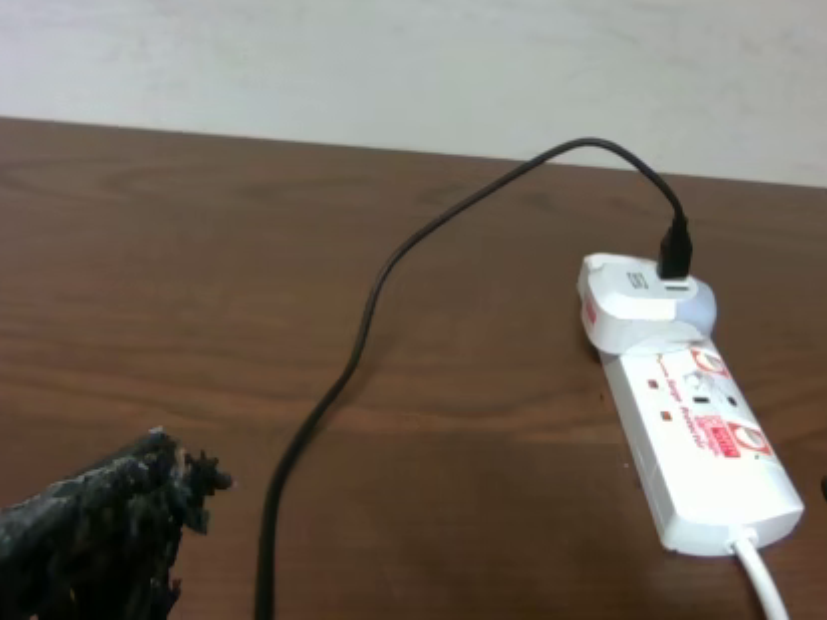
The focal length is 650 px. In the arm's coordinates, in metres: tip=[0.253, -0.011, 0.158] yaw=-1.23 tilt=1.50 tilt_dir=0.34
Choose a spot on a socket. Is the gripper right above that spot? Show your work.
Socket: at (695, 430)
Spot straight below the gripper: below the image
Gap right in the image ≈ 0.106 m
Gap up in the image ≈ 0.165 m
Image right, in the arm's axes = (cos(yaw), sin(yaw)) = (cos(-1.23), sin(-1.23)) = (0.334, -0.942)
Image up, in the arm's axes = (-sin(yaw), cos(yaw)) = (0.942, 0.334)
Move = gap right × image right + gap up × image up = 0.106 × (0.334, -0.942) + 0.165 × (0.942, 0.334) = (0.191, -0.045) m
Target = tip + move = (0.253, -0.011) + (0.191, -0.045) = (0.444, -0.056) m
Length of the move = √(0.191² + (-0.045)²) = 0.196 m
Lined up (within 0.02 m)? 0.196 ≥ 0.02, so no
